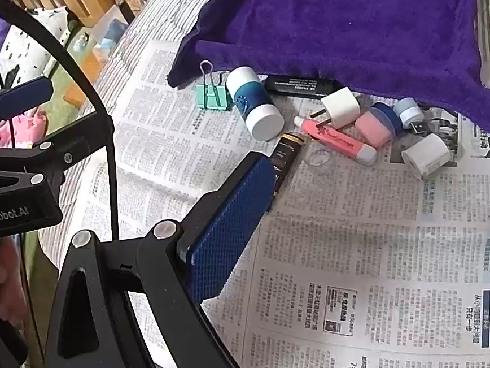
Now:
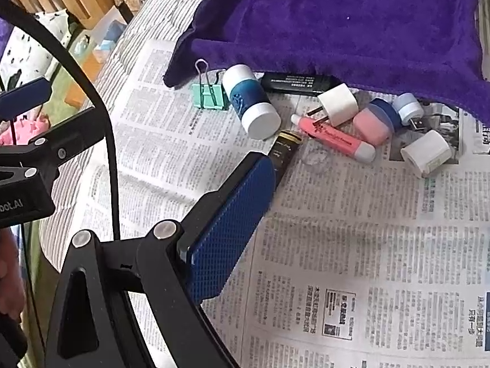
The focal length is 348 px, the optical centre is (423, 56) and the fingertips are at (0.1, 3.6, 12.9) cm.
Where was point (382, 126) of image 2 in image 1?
[383, 129]
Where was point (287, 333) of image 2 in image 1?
[288, 330]
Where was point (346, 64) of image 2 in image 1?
[349, 68]
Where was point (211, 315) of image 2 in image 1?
[212, 314]
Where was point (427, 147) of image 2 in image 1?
[427, 150]
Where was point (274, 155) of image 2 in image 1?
[277, 156]
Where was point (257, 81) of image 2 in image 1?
[260, 83]
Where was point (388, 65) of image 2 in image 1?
[390, 70]
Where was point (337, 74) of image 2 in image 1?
[339, 78]
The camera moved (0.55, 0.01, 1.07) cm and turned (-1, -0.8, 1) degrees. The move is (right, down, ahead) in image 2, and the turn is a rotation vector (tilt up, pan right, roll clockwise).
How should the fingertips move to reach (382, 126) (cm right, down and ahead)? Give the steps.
Match in image 1: (383, 129)
Lens distortion: small
Without the rotation = (383, 129) rotated by (1, 0.8, -1) degrees = (389, 123)
Shift in x = 389 - 382 = 7 px, too small to triangulate
Depth by eye ≈ 29.3 cm
Right of the camera = (x - centre x) * depth / focal length = (382 - 423) * 29.3 / 348 = -3.5 cm
Down from the camera = (y - centre y) * depth / focal length = (126 - 56) * 29.3 / 348 = 5.9 cm
From the fingertips = (right, down, depth) - fingertips = (-3.5, 5.9, 29.3) - (0.1, 3.6, 12.9) = (-3.6, 2.3, 16.4) cm
Would the fingertips close on that exact spot? no
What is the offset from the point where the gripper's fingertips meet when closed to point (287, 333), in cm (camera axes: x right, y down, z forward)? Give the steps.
Match in image 1: (288, 330)
Lens distortion: too large to triangulate
Depth by eye ≈ 18.3 cm
Right of the camera ≈ -10.2 cm
Down from the camera ≈ 20.7 cm
From the fingertips = (right, down, depth) - fingertips = (-10.2, 20.7, 18.3) - (0.1, 3.6, 12.9) = (-10.3, 17.1, 5.4) cm
Would the fingertips close on that exact spot? no
